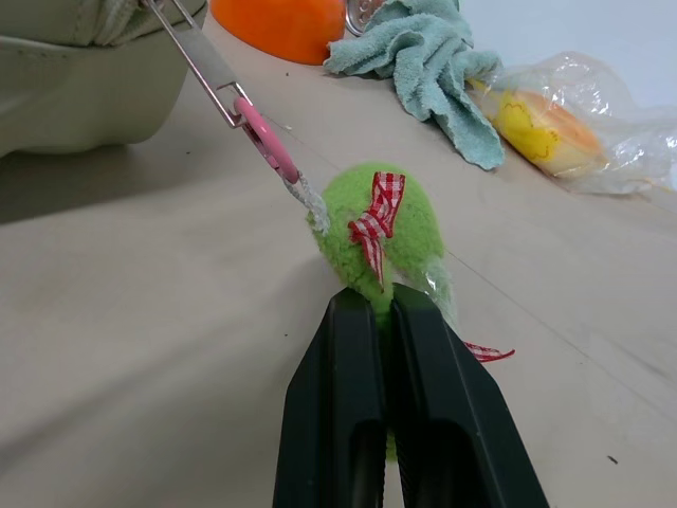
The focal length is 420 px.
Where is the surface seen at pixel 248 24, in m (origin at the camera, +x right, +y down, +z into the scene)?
(-0.064, -0.169, 0.307)

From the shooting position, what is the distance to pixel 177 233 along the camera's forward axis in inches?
6.34

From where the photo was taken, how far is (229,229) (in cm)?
17.3

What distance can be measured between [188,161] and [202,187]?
0.059 ft

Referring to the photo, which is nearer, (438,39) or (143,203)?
(143,203)

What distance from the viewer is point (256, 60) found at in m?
0.297

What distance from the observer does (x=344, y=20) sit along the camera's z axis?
336 mm

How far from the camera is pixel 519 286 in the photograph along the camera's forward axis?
22.3 centimetres

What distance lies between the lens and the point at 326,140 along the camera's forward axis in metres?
0.257

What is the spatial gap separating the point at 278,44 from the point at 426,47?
12.2cm

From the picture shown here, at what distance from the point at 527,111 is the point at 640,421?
25.0cm

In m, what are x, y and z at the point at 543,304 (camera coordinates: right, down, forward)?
(0.110, 0.027, 0.220)

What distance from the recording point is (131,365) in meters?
0.121

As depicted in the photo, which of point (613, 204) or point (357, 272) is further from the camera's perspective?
point (613, 204)

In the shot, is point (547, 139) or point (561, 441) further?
point (547, 139)

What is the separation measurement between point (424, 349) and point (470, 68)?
39.1cm

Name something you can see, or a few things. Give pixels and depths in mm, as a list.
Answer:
- lime-green plush keychain [381, 238]: 92 mm

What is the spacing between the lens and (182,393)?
121 millimetres
